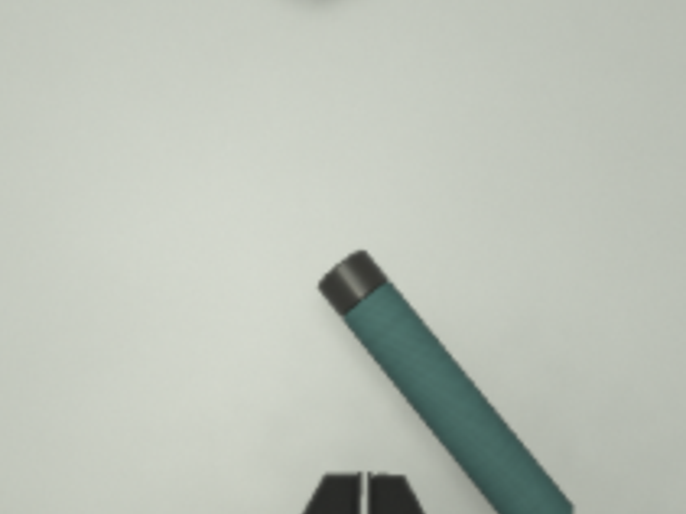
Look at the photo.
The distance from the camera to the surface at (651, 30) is 22 cm.
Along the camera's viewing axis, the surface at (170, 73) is 22 cm out.
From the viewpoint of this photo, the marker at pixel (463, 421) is 17 cm away.
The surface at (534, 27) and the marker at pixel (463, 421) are 14 cm apart.
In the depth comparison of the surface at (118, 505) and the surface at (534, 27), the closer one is the surface at (118, 505).
